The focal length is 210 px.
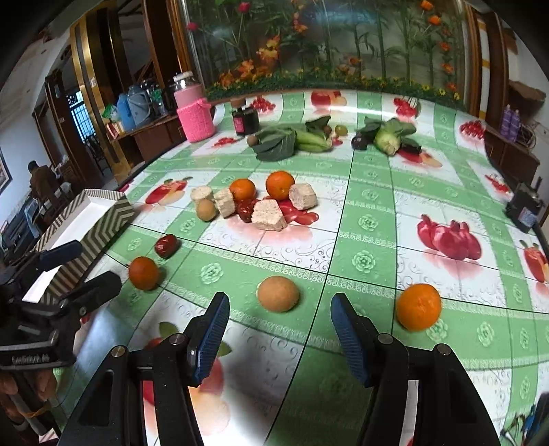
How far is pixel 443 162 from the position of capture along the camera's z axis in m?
0.274

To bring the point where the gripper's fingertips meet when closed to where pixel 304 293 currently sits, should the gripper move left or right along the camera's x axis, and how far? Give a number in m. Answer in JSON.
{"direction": "right", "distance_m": 0.020}

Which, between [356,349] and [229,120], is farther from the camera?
[229,120]

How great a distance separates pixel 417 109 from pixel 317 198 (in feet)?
1.322

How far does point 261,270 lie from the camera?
0.584ft

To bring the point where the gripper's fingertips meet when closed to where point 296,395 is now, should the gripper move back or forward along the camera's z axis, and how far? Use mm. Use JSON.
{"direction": "back", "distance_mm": 23}

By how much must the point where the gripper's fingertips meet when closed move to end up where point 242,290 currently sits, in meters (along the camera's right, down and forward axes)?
(-0.028, 0.001, 0.038)

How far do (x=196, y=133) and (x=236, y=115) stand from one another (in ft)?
0.400

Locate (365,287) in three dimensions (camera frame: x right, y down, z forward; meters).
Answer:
(0.070, 0.034, 0.152)

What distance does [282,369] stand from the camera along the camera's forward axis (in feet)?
0.392

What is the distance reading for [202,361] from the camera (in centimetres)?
6.5

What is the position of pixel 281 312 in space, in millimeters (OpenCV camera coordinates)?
(3, 50, 149)

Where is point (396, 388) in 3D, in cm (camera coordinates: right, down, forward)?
(3.7, 4.4, 4.6)

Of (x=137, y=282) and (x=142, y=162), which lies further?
(x=142, y=162)

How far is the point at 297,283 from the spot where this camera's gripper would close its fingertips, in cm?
3.9

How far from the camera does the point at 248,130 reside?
41.4 centimetres

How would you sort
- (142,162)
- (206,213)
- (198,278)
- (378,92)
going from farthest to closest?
1. (142,162)
2. (378,92)
3. (206,213)
4. (198,278)

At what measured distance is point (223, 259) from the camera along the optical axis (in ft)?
0.630

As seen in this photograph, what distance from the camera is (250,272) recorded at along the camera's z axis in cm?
17.8

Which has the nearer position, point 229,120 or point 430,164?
point 430,164

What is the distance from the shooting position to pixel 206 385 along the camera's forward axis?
115mm

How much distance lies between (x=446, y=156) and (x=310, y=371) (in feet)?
1.437

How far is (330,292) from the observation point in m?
0.155

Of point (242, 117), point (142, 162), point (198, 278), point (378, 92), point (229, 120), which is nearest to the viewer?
point (198, 278)

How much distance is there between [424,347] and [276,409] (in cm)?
10.9

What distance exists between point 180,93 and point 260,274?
0.473 metres

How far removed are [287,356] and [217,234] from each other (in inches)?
5.54
